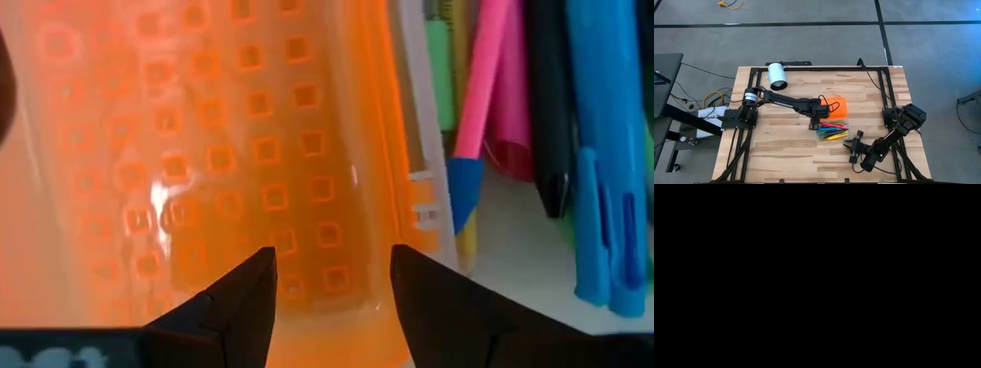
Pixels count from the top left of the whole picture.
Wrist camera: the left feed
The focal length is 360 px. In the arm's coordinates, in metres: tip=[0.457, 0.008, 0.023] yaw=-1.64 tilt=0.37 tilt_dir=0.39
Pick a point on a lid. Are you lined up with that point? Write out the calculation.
Lid: at (216, 165)
Where the gripper would land: (343, 252)
Error right in the picture ~ -0.047 m
Error up in the picture ~ 0.033 m
Picture right, in the arm's axes = (cos(yaw), sin(yaw)) = (cos(-1.64), sin(-1.64)) = (-0.069, -0.998)
Picture up, in the arm's axes = (-sin(yaw), cos(yaw)) = (0.998, -0.069)
Move = error right * picture right + error up * picture up = -0.047 * (-0.069, -0.998) + 0.033 * (0.998, -0.069) = (0.036, 0.045) m
Target = tip + move = (0.457, 0.008) + (0.036, 0.045) = (0.493, 0.053) m
Length of the move = sqrt(0.036**2 + 0.045**2) = 0.058 m
Lined up (within 0.02 m)? 0.058 >= 0.02, so no
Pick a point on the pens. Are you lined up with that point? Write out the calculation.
Pens: at (566, 144)
Where the gripper would land: (343, 252)
Error right in the picture ~ 0.071 m
Error up in the picture ~ 0.037 m
Picture right, in the arm's axes = (cos(yaw), sin(yaw)) = (cos(-1.64), sin(-1.64)) = (-0.069, -0.998)
Picture up, in the arm's axes = (-sin(yaw), cos(yaw)) = (0.998, -0.069)
Move = error right * picture right + error up * picture up = 0.071 * (-0.069, -0.998) + 0.037 * (0.998, -0.069) = (0.032, -0.073) m
Target = tip + move = (0.457, 0.008) + (0.032, -0.073) = (0.489, -0.065) m
Length of the move = sqrt(0.032**2 + (-0.073)**2) = 0.080 m
Lined up (within 0.02 m)? 0.080 >= 0.02, so no
